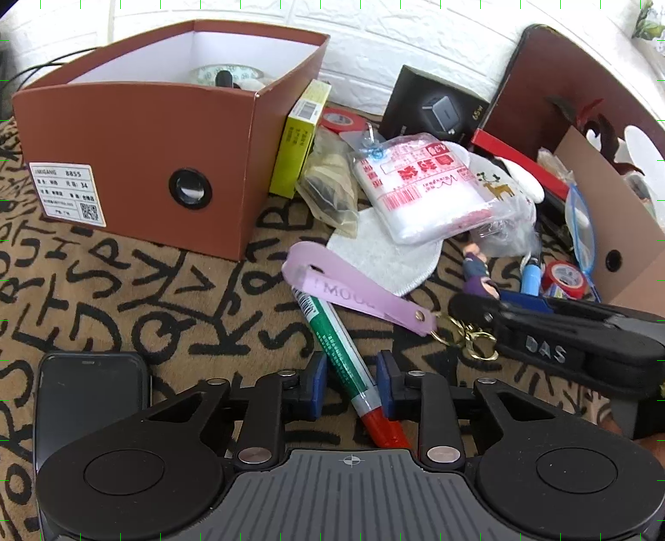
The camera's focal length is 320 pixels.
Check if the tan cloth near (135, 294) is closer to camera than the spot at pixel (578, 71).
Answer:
yes
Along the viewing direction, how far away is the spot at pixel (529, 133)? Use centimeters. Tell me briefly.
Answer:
Approximately 41.3 centimetres.
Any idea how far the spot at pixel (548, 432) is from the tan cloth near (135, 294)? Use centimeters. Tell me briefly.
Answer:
roughly 19.9 centimetres
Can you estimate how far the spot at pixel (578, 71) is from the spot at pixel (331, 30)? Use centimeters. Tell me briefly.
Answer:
Somewhere around 38.1 centimetres.
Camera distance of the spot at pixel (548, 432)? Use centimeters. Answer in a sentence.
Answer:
I'd say 5.6 centimetres.
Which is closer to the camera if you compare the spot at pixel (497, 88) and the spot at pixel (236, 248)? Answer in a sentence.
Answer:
It's the spot at pixel (236, 248).
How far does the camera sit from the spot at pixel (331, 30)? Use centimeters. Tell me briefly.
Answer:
Roughly 36.3 centimetres.
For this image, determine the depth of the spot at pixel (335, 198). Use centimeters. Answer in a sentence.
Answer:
I'd estimate 23.0 centimetres.
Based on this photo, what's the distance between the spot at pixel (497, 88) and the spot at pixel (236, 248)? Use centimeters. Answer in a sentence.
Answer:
It's about 45.3 centimetres.
